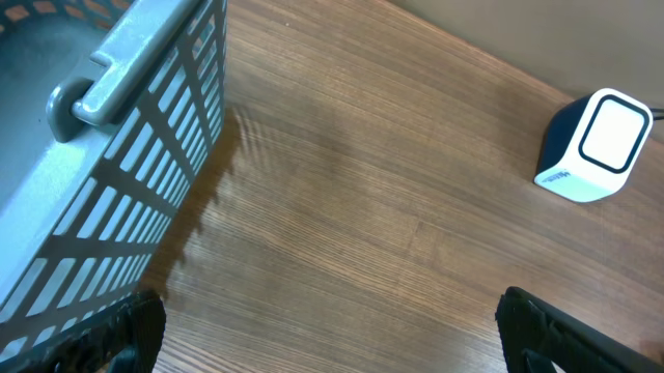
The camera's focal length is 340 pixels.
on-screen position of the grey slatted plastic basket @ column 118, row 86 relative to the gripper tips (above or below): Above.
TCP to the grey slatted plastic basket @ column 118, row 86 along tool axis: 3.9 cm.
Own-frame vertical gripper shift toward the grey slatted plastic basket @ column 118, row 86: Up.
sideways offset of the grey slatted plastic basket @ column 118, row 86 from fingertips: 6.7 cm left.
